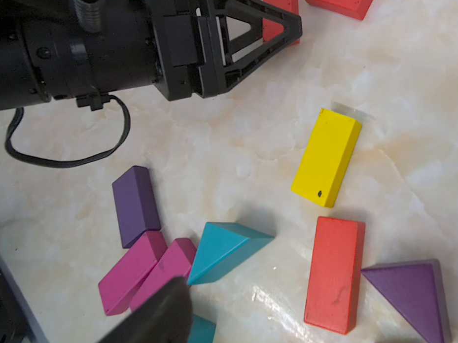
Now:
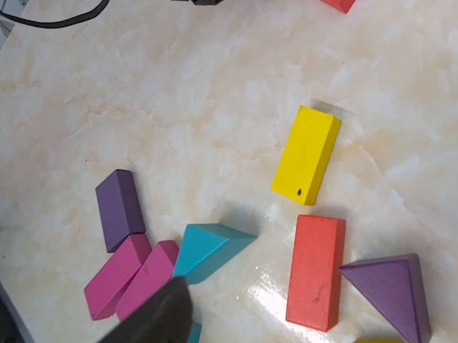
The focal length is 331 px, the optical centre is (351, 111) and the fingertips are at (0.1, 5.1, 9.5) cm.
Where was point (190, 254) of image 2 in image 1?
[208, 252]
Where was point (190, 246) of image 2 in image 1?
[208, 244]
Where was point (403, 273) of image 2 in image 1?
[426, 278]
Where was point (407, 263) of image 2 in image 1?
[431, 268]
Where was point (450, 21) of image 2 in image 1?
out of view
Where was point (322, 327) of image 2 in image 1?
[341, 330]
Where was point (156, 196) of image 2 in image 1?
[172, 194]
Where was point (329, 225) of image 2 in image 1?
[348, 228]
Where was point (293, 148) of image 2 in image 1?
[314, 150]
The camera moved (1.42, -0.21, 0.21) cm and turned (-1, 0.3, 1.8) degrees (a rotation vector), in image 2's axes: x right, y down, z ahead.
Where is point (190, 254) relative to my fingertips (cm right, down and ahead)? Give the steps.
In image 1: (208, 252)
Lens distortion: small
Without the rotation = (208, 252) rotated by (1, -0.3, -1.8) degrees = (211, 250)
Disparity in x = 211 − 190 = 21 px
Pixels from centre = 211 − 351 = -140 px
Depth = (focal length × move right − pixels from centre × move ahead) / disparity = (331 × 1.42 − (-140) × 0.21) / 21 = (470.02 − (-29.4)) / 21 = 499.42 / 21 = 23.8 cm
Right of the camera ≈ -11.5 cm
Down from the camera ≈ 9.6 cm
From the fingertips = (right, down, depth) − fingertips = (-11.5, 9.6, 23.8) − (0.1, 5.1, 9.5) = (-11.6, 4.5, 14.3) cm
Would closing now pinch that exact spot? no
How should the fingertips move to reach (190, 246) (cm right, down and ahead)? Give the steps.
In image 1: (208, 244)
Lens distortion: small
Without the rotation = (208, 244) rotated by (1, -0.3, -1.8) degrees = (211, 242)
Disparity in x = 211 − 190 = 21 px
Pixels from centre = 211 − 351 = -140 px
Depth = (focal length × move right − pixels from centre × move ahead) / disparity = (331 × 1.42 − (-140) × 0.21) / 21 = (470.02 − (-29.4)) / 21 = 499.42 / 21 = 23.8 cm
Right of the camera ≈ -11.6 cm
Down from the camera ≈ 9.1 cm
From the fingertips = (right, down, depth) − fingertips = (-11.6, 9.1, 23.8) − (0.1, 5.1, 9.5) = (-11.7, 4.0, 14.3) cm
Would closing now pinch that exact spot? no
